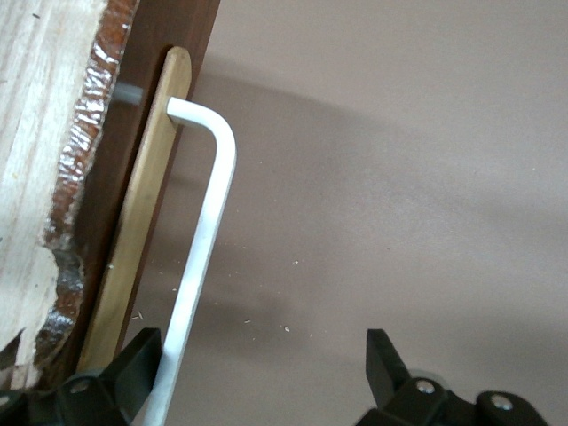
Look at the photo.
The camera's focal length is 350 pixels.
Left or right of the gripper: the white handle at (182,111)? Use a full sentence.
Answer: Relative to the gripper, the white handle at (182,111) is on the left.
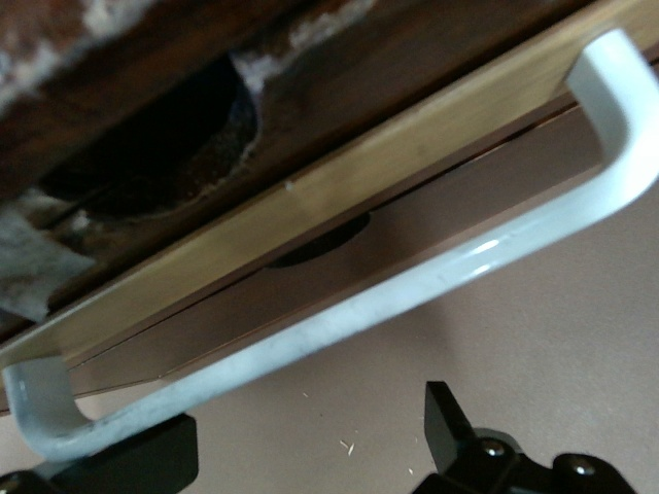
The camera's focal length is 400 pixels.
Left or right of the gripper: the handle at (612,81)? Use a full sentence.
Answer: Relative to the gripper, the handle at (612,81) is on the right.
